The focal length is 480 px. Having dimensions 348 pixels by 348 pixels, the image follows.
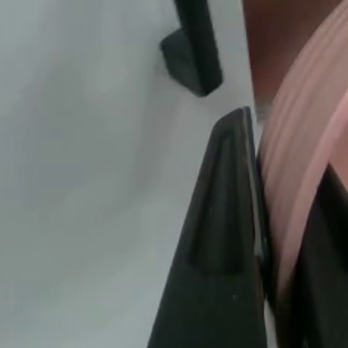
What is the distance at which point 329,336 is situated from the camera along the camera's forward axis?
0.066 metres

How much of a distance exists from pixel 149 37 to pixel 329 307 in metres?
0.133

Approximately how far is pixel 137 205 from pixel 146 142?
0.041 m

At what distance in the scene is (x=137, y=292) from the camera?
1.006 feet

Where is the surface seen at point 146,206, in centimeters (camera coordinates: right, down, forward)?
(-1.4, 1.7, 25.0)

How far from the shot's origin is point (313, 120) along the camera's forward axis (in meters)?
0.080

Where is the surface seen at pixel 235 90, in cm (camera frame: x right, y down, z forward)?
(3.0, -4.1, 23.6)

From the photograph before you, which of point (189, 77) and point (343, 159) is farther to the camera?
point (189, 77)

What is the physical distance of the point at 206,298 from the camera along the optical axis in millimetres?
71

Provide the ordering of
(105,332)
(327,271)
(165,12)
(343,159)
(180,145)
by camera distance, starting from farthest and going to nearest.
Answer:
(105,332)
(180,145)
(165,12)
(343,159)
(327,271)

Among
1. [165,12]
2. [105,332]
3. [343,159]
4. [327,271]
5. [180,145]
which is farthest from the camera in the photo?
[105,332]

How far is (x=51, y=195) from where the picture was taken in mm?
198

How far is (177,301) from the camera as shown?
7.2 cm

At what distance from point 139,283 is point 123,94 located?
0.146 metres

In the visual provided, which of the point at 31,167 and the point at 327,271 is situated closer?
the point at 327,271

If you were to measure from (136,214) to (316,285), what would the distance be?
180mm

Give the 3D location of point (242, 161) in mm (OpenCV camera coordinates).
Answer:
(14, -2, 96)

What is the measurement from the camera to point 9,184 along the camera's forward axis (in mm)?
179

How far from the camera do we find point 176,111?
0.217 m

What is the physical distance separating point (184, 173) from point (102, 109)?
0.080 meters

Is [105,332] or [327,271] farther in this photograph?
[105,332]

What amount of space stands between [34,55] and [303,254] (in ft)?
0.359

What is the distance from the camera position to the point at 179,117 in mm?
221
